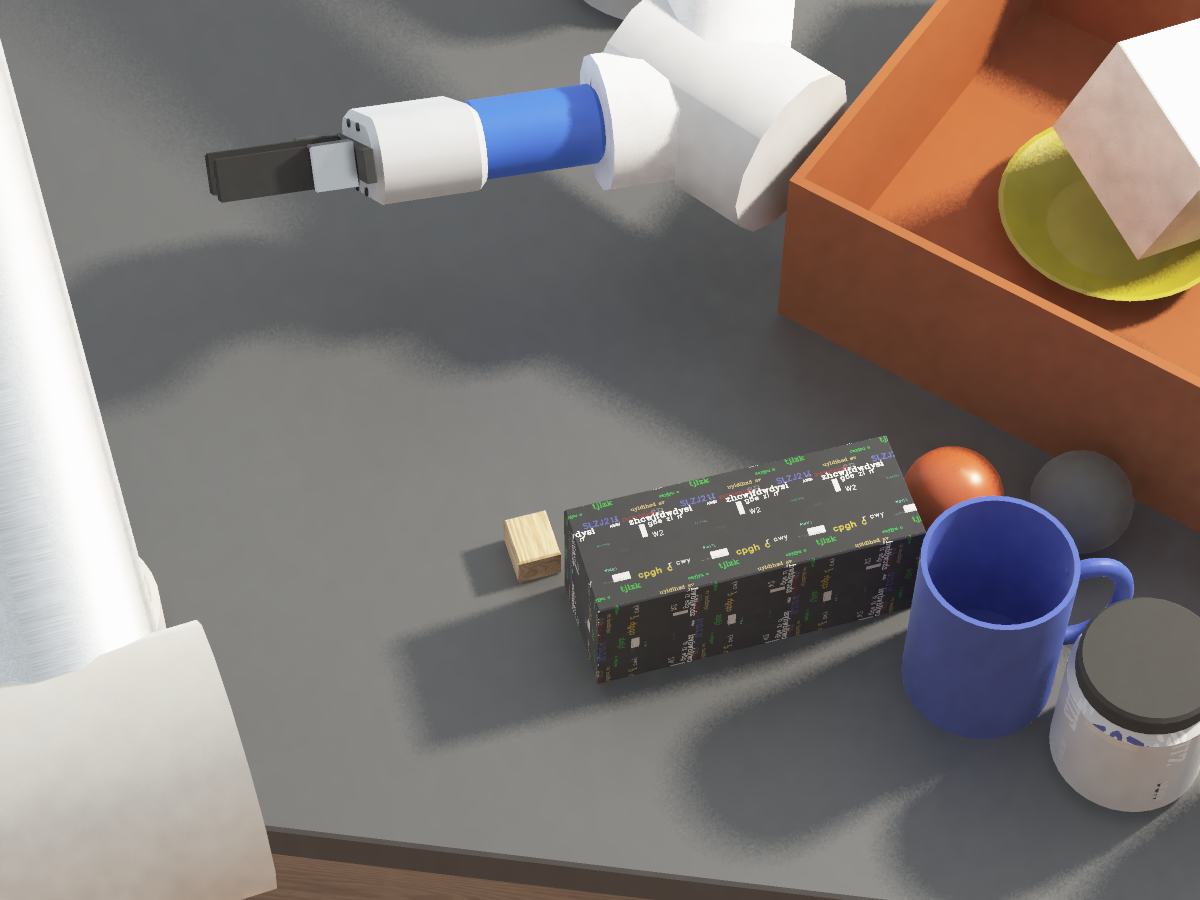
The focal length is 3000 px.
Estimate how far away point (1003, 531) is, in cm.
156.7
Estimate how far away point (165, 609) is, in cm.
163.4
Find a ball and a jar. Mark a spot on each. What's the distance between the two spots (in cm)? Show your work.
Ball: pixel (1085, 497), depth ~ 161.5 cm
Jar: pixel (1131, 706), depth ~ 149.4 cm
Difference across the image ~ 10.2 cm
Depth difference = 161.5 - 149.4 = 12.1 cm
Straight-line distance = sqrt(difference across the image**2 + depth difference**2) = sqrt(10.2**2 + 12.1**2) = 15.8 cm
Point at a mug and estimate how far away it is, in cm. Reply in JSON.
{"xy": [999, 585], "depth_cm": 160.9}
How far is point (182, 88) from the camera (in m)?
1.850
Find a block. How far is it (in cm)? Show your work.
Pixel: (532, 546)
Edge pixels: (524, 515), (540, 577)
Apparent size = sqrt((540 - 524)**2 + (577 - 515)**2) = 64 px
Physical size ~ 3.5 cm
Depth = focal length * physical size / apparent size = 3000 * 3.5 / 64 = 164.1 cm
